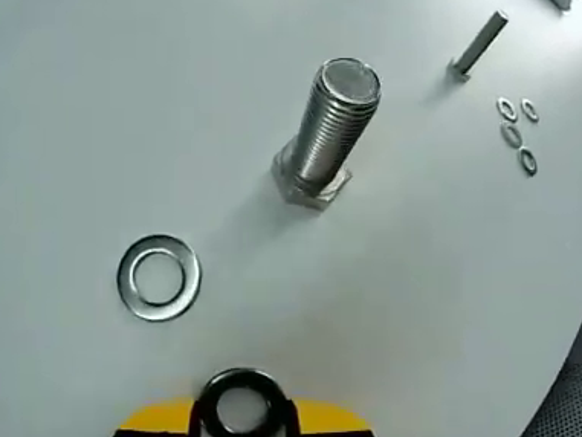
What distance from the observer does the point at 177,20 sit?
0.168 meters

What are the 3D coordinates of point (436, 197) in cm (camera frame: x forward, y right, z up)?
(15.6, 7.5, 1.2)

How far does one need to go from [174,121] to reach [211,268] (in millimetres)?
75

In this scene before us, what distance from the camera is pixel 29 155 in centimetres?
13.2

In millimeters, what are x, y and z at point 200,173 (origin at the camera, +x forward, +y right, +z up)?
(141, -40, 21)

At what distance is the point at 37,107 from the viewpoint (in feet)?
0.461

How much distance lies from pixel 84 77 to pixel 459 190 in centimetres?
22.0

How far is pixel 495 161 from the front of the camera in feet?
0.562

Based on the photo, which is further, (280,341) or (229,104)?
(229,104)

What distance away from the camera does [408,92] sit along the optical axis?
0.568 feet

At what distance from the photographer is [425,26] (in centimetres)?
19.9

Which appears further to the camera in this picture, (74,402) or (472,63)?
(472,63)

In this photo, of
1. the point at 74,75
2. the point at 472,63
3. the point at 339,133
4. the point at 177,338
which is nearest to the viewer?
the point at 339,133

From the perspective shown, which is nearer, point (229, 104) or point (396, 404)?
point (396, 404)

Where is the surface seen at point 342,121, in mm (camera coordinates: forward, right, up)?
(93, 16, 29)

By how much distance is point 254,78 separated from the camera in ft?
0.524

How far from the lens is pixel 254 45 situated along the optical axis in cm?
16.7

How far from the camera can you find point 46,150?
0.440ft

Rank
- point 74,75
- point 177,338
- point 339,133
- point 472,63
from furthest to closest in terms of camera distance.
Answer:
point 472,63 → point 74,75 → point 177,338 → point 339,133

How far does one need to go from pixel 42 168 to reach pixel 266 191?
0.119 meters

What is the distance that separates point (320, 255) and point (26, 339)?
14.6 centimetres

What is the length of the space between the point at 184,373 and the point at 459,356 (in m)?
0.131

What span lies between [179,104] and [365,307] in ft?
0.431
